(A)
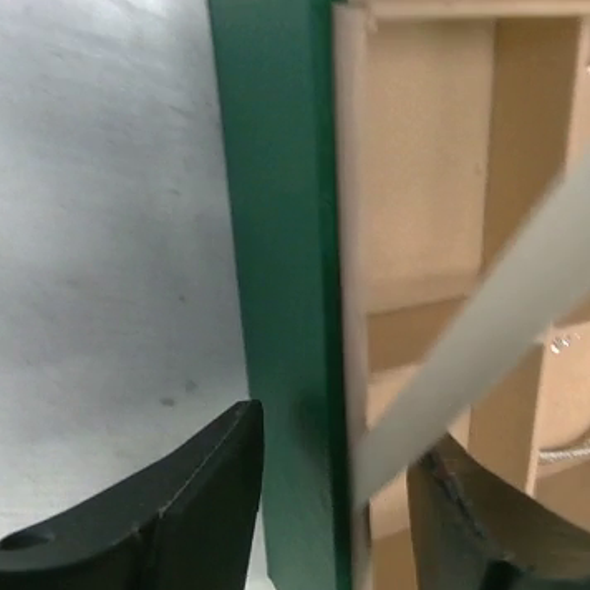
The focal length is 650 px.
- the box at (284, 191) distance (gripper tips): 6 centimeters
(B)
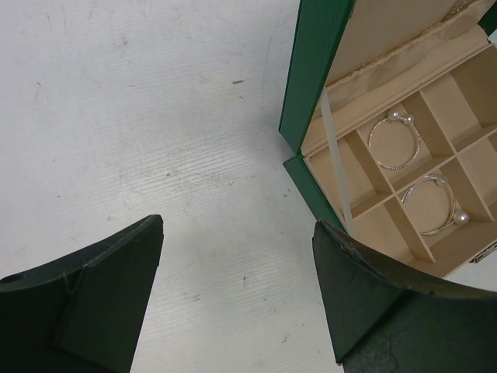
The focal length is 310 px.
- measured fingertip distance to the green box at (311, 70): 9 centimeters
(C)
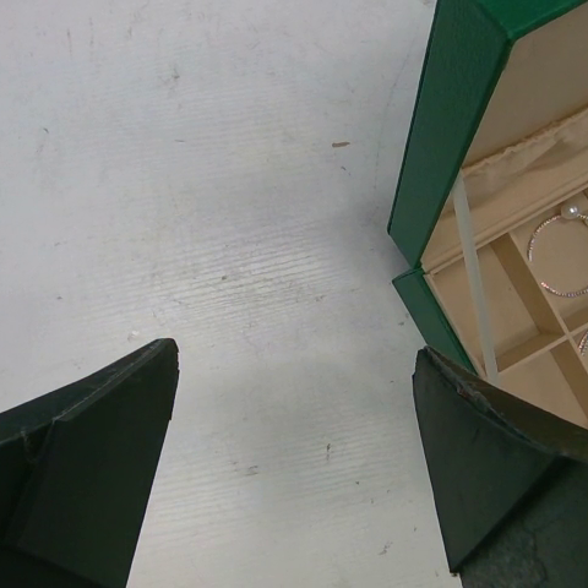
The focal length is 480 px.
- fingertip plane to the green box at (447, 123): 7 centimeters
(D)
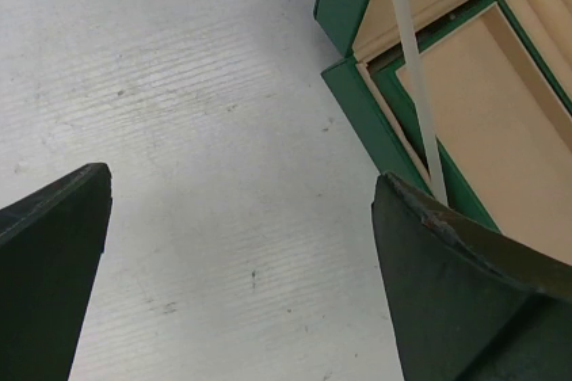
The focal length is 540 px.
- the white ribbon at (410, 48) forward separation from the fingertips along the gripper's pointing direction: 7 centimeters
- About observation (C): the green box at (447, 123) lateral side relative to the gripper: right
